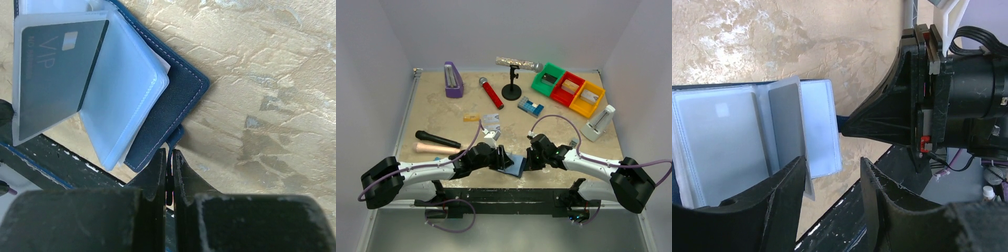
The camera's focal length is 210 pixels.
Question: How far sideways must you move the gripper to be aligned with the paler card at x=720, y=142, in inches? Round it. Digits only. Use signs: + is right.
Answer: -3

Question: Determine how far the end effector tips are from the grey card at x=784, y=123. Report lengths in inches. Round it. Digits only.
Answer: 2

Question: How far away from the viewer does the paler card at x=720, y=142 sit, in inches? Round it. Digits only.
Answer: 6

